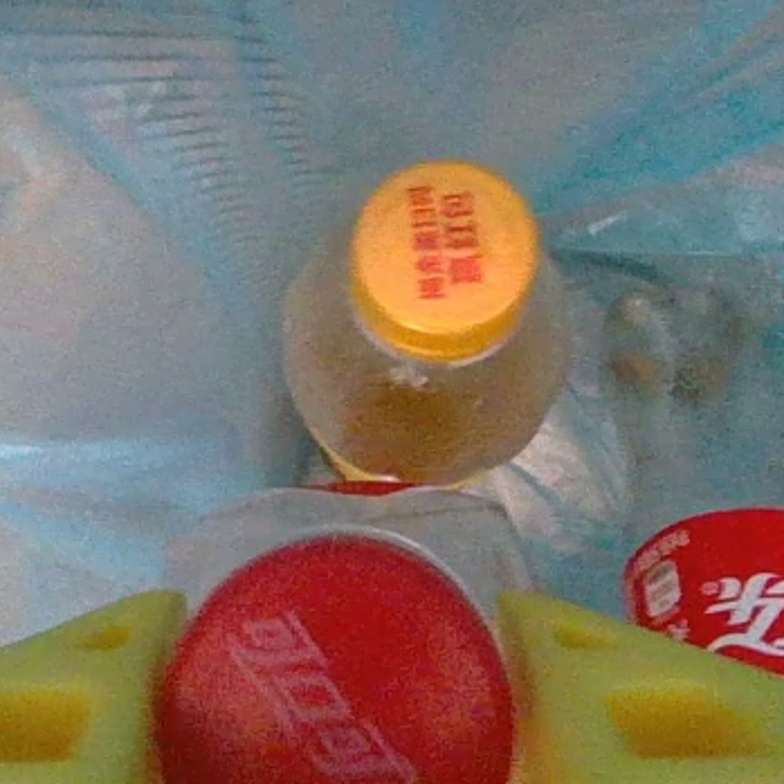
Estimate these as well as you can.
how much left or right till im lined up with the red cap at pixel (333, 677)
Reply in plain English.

The off-center distance of the red cap at pixel (333, 677) from the gripper centerline is 0.1 centimeters left.

